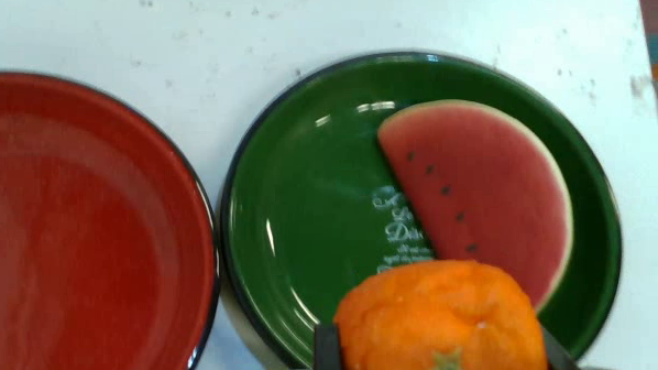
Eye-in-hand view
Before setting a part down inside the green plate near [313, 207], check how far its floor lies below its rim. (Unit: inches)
1 inch
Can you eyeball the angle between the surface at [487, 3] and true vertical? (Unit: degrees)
90 degrees
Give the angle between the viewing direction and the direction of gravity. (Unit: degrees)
26 degrees
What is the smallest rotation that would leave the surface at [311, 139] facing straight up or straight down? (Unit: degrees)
24 degrees
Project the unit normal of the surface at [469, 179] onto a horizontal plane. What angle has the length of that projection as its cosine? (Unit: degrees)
51 degrees
